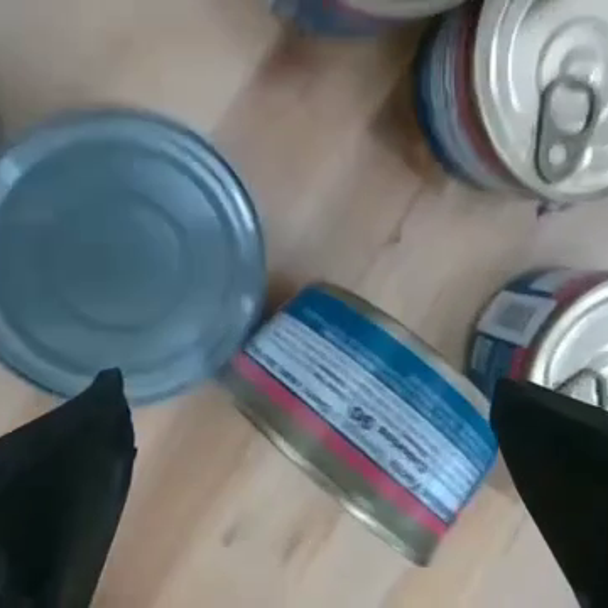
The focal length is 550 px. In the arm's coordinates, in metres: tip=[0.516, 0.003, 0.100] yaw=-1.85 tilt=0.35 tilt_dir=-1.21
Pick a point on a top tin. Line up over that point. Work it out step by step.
Top tin: pixel (112, 255)
Going straight down, the gripper lands at: (273, 353)
Gap right in the picture ~ -0.041 m
Gap up in the picture ~ 0.026 m
Picture right, in the arm's axes = (cos(yaw), sin(yaw)) = (cos(-1.85), sin(-1.85)) = (-0.276, -0.961)
Picture up, in the arm's axes = (-sin(yaw), cos(yaw)) = (0.961, -0.276)
Move = gap right * picture right + gap up * picture up = -0.041 * (-0.276, -0.961) + 0.026 * (0.961, -0.276) = (0.036, 0.032) m
Target = tip + move = (0.516, 0.003) + (0.036, 0.032) = (0.552, 0.035) m
Length of the move = sqrt(0.036**2 + 0.032**2) = 0.048 m
Lined up already (within 0.02 m)? 0.048 >= 0.02, so no
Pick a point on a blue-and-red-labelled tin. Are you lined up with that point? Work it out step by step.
Blue-and-red-labelled tin: pixel (357, 397)
Going straight down, the gripper lands at: (273, 353)
Gap right in the picture ~ 0.017 m
Gap up in the picture ~ -0.009 m
Picture right, in the arm's axes = (cos(yaw), sin(yaw)) = (cos(-1.85), sin(-1.85)) = (-0.276, -0.961)
Picture up, in the arm's axes = (-sin(yaw), cos(yaw)) = (0.961, -0.276)
Move = gap right * picture right + gap up * picture up = 0.017 * (-0.276, -0.961) + (-0.009) * (0.961, -0.276) = (-0.013, -0.014) m
Target = tip + move = (0.516, 0.003) + (-0.013, -0.014) = (0.503, -0.011) m
Length of the move = sqrt((-0.013)**2 + (-0.014)**2) = 0.019 m
Lined up (within 0.02 m)? 0.019 < 0.02, so yes
